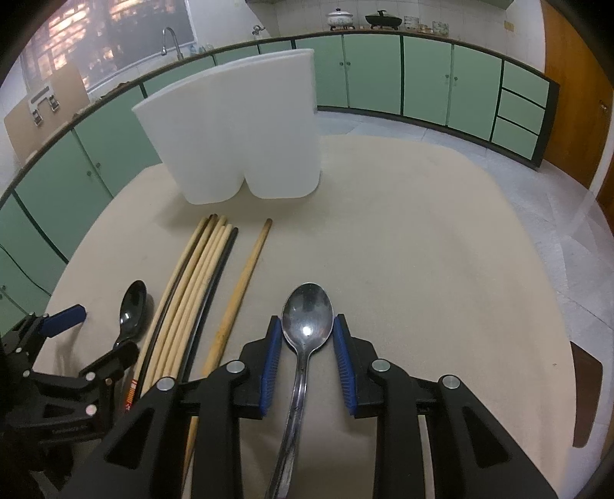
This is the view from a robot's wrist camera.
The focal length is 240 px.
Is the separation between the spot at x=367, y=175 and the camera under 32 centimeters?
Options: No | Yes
Yes
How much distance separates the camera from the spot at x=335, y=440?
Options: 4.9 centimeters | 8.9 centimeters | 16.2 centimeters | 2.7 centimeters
8.9 centimeters
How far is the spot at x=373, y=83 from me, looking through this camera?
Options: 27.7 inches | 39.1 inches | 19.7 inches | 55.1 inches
55.1 inches
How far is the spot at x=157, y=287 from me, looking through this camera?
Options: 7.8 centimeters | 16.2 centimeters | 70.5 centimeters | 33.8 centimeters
16.2 centimeters
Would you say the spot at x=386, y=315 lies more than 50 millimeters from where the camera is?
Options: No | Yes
Yes
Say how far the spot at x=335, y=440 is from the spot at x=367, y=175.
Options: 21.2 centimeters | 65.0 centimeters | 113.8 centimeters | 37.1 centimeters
21.2 centimeters
